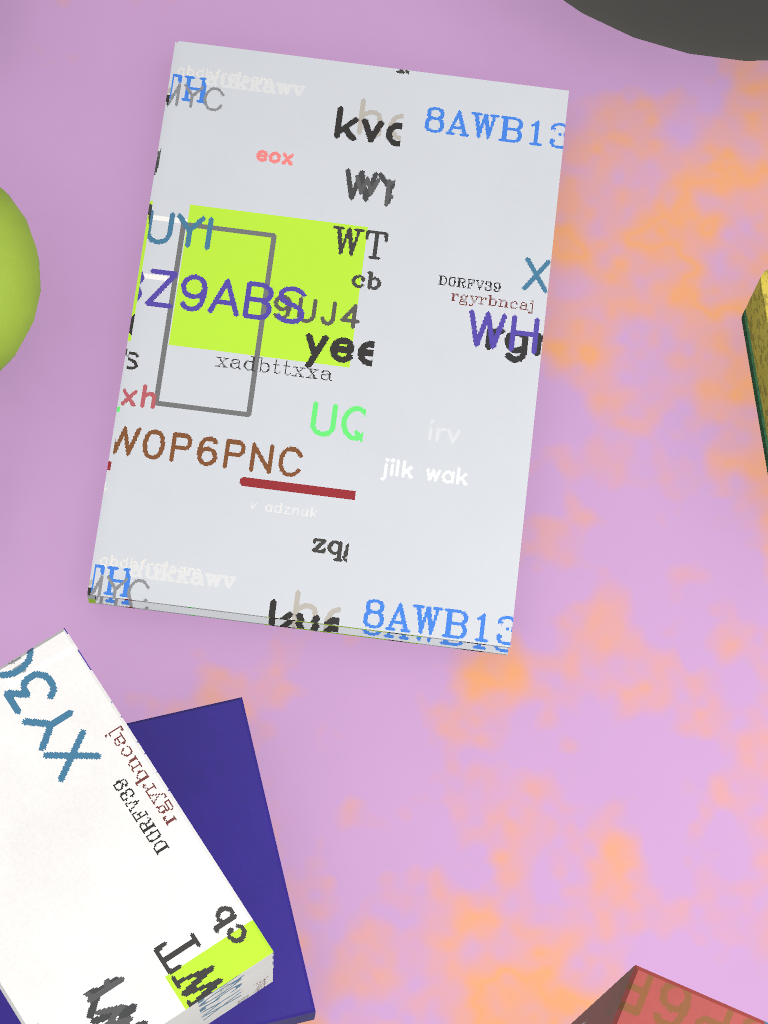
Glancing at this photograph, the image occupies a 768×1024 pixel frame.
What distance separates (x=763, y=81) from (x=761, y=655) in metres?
0.18

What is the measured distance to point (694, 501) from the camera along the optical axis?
28.57 inches

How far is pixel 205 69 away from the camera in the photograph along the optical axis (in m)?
0.75

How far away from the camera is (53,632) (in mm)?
705

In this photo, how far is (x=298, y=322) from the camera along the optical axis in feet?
2.38

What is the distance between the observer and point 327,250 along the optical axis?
734 millimetres

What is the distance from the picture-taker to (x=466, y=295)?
73.2 cm

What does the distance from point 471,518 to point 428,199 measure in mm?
99

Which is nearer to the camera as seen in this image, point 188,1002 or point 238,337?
point 188,1002

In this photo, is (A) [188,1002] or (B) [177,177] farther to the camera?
(B) [177,177]

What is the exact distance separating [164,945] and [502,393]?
0.20 meters

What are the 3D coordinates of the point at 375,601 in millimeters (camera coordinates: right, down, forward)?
(-2, 25, 703)

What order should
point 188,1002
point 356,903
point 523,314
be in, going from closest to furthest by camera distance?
point 188,1002
point 356,903
point 523,314

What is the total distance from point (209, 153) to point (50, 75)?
0.06 m

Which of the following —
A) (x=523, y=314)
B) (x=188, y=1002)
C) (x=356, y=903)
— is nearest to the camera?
(x=188, y=1002)

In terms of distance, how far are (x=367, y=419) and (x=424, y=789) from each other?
0.11 meters

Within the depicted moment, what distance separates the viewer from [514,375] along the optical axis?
2.378ft

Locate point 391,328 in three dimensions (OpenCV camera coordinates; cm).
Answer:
(0.2, -5.3, 72.8)

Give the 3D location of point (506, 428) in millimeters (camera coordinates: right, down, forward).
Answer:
(35, -24, 720)

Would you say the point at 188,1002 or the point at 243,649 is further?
the point at 243,649

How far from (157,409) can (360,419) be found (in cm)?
5.8

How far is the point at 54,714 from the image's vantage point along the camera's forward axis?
0.62 metres

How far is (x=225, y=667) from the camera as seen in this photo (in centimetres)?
70.5
